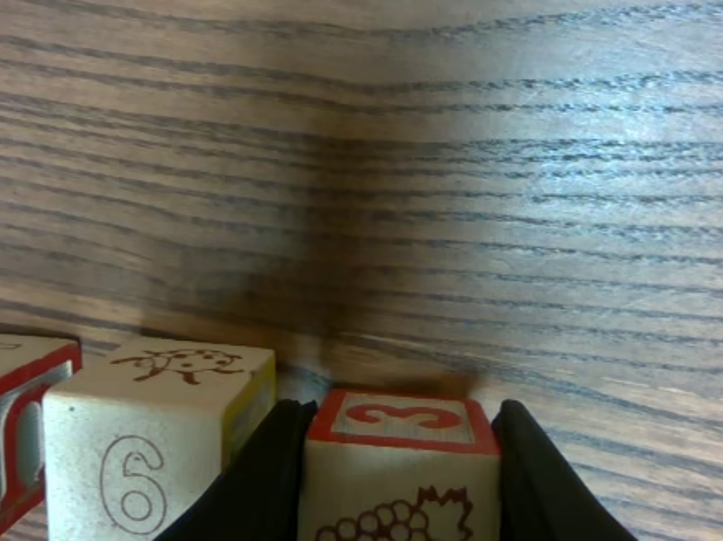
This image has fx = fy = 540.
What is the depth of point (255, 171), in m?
0.108
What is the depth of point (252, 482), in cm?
6.7
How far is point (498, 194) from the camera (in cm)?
10.4
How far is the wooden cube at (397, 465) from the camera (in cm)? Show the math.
Physical size: about 2.8 cm
Opposite edges: (305, 465), (498, 465)
Size in the image = 498 - 305 = 193 px
Distance = focal length * physical size / size in the image = 540 * 2.8 / 193 = 7.8 cm
